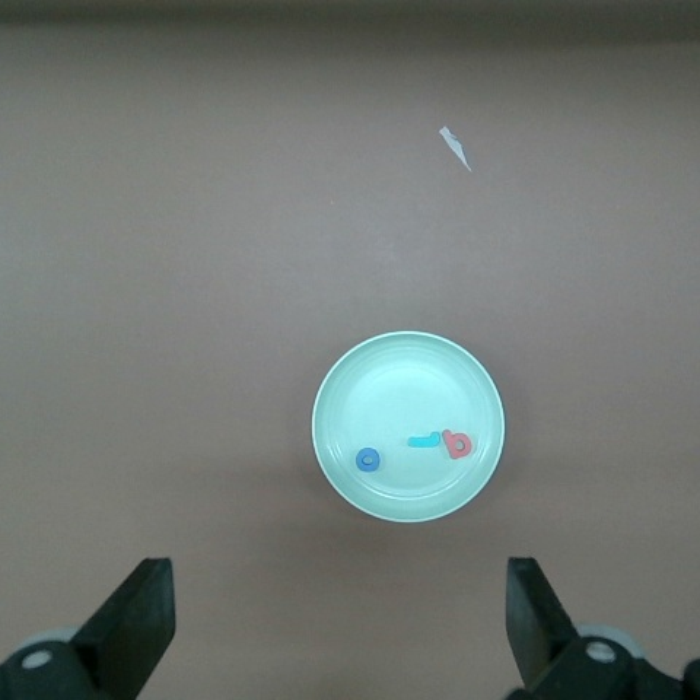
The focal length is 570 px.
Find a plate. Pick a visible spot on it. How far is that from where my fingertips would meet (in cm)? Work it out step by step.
Where the fingertips would meet: at (342, 570), depth ≈ 16.4 cm
Plate: at (407, 416), depth ≈ 60.0 cm
Forward = object depth - fingertip depth = 60.0 - 16.4 = 43.6 cm
Right of the fingertips ≈ 4.2 cm
Down from the fingertips ≈ 0.1 cm
Total distance = sqrt(forward^2 + right^2 + down^2) = sqrt(43.6^2 + 4.2^2 + 0.1^2) = 43.8 cm
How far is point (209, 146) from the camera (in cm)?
59.9
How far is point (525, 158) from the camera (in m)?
0.59
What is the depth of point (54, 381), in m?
0.61
